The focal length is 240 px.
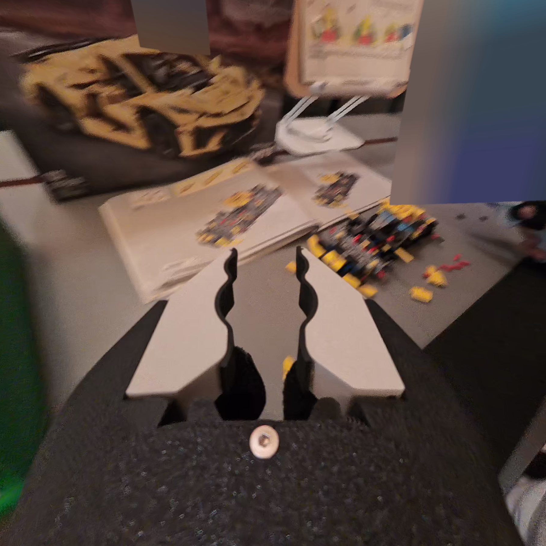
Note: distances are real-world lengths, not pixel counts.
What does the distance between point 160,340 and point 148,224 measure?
1.039 feet

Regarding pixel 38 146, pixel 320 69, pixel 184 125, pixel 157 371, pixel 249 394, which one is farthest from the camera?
pixel 320 69

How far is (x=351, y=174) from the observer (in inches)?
20.97

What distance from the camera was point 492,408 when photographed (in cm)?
23.8

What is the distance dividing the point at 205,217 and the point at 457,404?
36.2 cm

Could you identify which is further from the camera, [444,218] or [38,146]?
[444,218]

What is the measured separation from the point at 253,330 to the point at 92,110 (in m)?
0.330

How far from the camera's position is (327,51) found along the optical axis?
43.2 cm

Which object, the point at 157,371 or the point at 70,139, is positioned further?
the point at 70,139

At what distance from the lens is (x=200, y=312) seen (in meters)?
0.087

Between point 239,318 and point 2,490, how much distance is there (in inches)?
7.75

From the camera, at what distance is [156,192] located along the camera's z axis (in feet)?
1.269

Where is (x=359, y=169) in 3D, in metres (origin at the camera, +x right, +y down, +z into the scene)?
(0.192, -0.232, 0.550)

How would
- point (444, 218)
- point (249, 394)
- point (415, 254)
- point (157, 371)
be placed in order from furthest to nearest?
point (444, 218) → point (415, 254) → point (249, 394) → point (157, 371)

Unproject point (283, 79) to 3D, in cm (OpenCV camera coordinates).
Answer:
(1.7, -32.1, 40.5)

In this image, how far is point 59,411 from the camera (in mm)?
202

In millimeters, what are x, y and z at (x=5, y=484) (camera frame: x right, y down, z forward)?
(-146, 115, 131)

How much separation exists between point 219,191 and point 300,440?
40.3cm

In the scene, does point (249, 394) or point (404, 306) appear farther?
point (404, 306)

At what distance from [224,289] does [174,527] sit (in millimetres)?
69

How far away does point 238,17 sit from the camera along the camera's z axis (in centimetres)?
31.4

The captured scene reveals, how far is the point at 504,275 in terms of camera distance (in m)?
0.405

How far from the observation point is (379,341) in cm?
7.7
